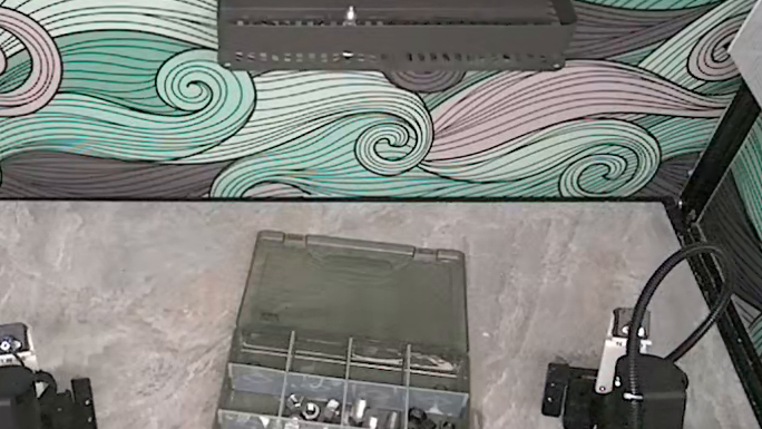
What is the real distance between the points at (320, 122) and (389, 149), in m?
0.12
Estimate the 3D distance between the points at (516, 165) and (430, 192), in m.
0.13
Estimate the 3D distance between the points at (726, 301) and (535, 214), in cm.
29.4
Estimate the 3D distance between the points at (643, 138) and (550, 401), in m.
0.52
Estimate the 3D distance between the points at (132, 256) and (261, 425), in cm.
34.2
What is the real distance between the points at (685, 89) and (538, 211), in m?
0.26
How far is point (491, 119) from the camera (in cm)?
117.1
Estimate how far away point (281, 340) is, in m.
1.02
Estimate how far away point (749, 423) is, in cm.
99.5
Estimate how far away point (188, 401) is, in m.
1.02
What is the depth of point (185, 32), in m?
1.06
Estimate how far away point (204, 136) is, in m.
1.18
